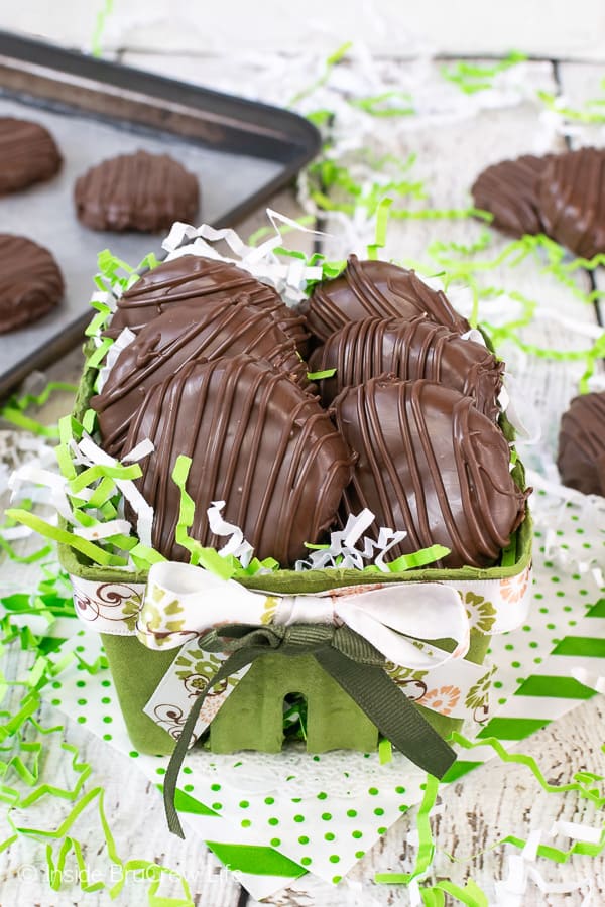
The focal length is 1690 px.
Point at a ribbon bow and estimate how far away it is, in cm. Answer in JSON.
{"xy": [351, 607], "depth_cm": 39.0}
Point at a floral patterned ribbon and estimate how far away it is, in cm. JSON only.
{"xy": [355, 607], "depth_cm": 39.0}
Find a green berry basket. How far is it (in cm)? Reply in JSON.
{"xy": [297, 670], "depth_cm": 41.2}
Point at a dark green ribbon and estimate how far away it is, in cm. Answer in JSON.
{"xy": [343, 668], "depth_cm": 39.9}
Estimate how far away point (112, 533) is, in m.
0.397
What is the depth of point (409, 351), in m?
0.428
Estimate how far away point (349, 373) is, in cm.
43.5
